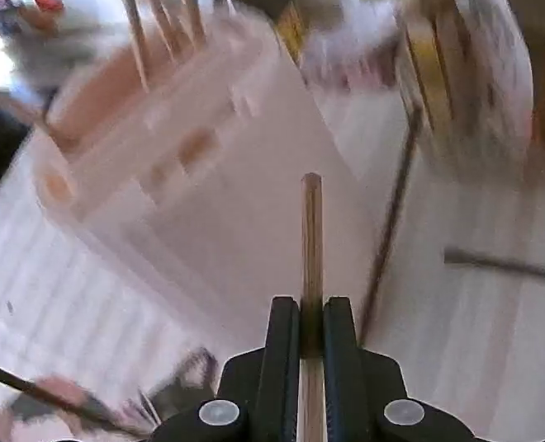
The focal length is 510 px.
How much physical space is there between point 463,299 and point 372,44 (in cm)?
24.5

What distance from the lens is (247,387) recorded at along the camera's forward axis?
0.307ft

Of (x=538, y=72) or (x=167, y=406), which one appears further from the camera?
(x=167, y=406)

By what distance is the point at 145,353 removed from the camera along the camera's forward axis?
40.1 centimetres

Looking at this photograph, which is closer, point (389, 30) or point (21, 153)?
point (389, 30)

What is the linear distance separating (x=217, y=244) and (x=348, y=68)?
293mm

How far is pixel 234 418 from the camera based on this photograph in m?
0.080

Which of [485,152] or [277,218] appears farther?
[485,152]

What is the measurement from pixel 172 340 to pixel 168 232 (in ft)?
0.680

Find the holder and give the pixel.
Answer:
(196, 166)

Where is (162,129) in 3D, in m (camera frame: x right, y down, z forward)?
(-0.049, -0.040, 0.221)

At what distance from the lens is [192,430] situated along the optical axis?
0.251 feet

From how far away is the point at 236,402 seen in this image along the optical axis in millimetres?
89

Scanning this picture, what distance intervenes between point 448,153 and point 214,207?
246mm

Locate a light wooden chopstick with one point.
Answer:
(310, 240)

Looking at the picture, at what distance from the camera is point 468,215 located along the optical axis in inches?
14.25

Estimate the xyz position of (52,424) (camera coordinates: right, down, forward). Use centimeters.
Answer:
(-19.5, 18.1, 39.4)

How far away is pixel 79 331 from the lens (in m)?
0.439

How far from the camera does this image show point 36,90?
29.00 inches
